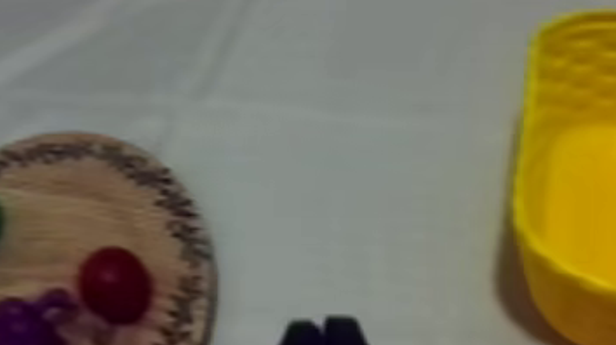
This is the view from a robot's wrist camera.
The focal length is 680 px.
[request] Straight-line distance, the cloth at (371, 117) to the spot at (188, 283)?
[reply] Roughly 19.0 centimeters in a straight line.
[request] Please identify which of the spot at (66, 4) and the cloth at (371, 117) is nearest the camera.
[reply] I'd say the cloth at (371, 117).
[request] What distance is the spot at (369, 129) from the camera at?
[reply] 51.5 centimeters.
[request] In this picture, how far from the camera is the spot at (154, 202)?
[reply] Maybe 48.5 centimeters.
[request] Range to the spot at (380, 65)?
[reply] Roughly 55.7 centimeters from the viewpoint.
